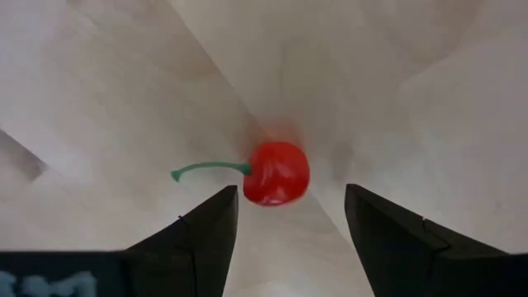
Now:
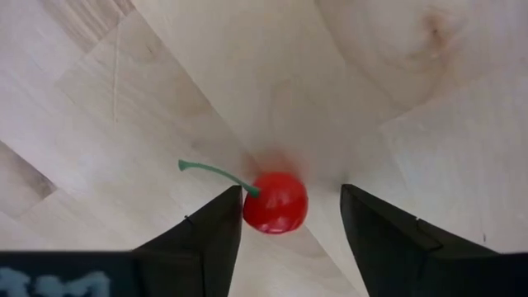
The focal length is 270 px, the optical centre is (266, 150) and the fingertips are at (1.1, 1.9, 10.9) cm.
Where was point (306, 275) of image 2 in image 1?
[309, 247]
